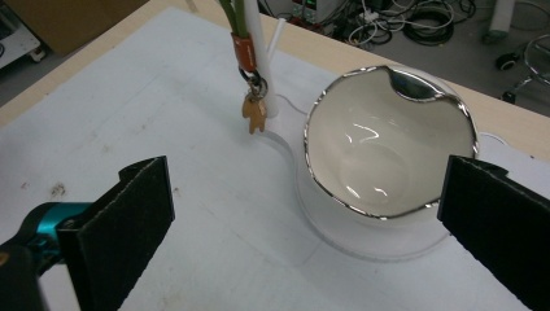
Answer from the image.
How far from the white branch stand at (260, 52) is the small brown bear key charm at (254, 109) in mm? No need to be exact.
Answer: 58
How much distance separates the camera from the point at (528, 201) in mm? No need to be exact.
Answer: 64
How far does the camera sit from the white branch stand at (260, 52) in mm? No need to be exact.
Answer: 264
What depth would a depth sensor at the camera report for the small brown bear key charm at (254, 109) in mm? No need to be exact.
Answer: 296
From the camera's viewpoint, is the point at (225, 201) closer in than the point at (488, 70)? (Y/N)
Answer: Y
